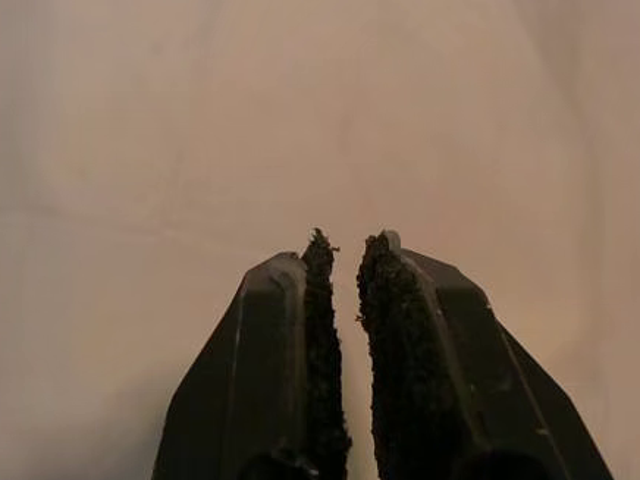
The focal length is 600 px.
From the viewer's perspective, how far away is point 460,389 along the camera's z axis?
6.5 cm

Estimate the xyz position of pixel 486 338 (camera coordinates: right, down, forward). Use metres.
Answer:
(0.020, 0.012, 0.072)

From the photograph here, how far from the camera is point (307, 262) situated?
0.307 feet

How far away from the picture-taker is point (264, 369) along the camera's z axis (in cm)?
6.8

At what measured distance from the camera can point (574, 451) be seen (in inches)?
2.50

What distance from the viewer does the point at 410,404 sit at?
2.81 inches

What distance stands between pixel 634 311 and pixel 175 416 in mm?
288

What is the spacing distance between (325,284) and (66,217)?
9.8 cm

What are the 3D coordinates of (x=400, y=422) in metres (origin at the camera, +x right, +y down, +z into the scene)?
(0.010, 0.022, 0.074)

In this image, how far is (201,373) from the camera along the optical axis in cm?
6.9

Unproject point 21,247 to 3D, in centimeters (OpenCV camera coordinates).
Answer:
(-8.0, 0.2, 15.5)

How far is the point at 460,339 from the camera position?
2.80 inches

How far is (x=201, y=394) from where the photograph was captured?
0.067 metres

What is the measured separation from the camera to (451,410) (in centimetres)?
6.4
